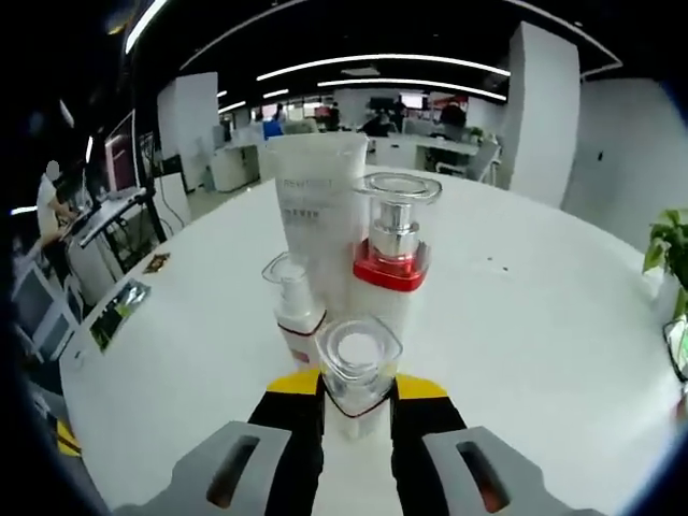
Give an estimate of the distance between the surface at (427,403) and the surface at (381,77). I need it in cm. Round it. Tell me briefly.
Roughly 564 cm.
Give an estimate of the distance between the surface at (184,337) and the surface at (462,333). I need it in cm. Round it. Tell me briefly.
Roughly 33 cm.
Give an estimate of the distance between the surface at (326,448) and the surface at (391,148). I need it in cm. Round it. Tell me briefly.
Roughly 217 cm.
